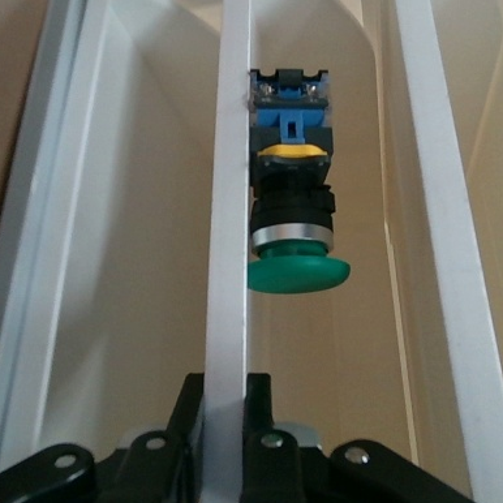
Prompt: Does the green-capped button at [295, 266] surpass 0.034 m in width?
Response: no

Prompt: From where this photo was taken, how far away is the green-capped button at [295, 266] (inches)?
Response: It's about 6.2 in away.

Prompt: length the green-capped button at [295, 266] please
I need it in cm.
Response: Approximately 3.2 cm.

